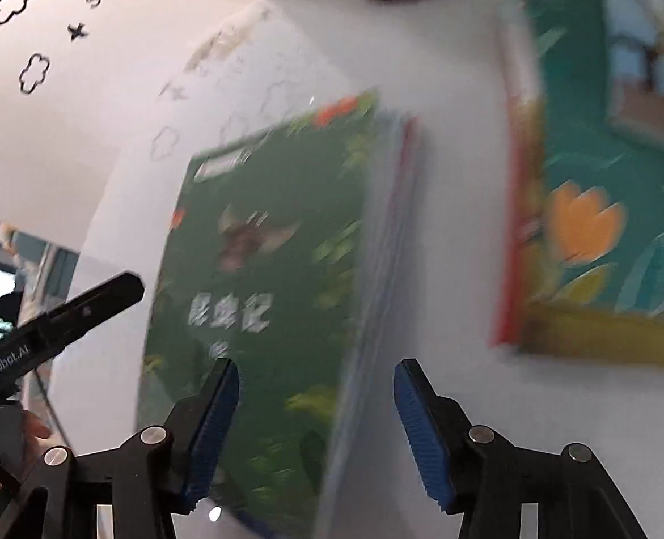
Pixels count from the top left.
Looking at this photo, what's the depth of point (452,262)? About 14.7cm.
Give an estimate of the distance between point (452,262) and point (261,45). About 34.1cm.
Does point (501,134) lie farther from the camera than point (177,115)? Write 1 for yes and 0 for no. 0
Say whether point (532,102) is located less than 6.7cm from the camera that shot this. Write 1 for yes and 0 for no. 0
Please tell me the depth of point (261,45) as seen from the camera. About 33.3cm.
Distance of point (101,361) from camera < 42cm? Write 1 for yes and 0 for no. 1
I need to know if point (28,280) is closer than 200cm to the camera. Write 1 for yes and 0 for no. 1
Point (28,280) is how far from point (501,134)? About 188.4cm.
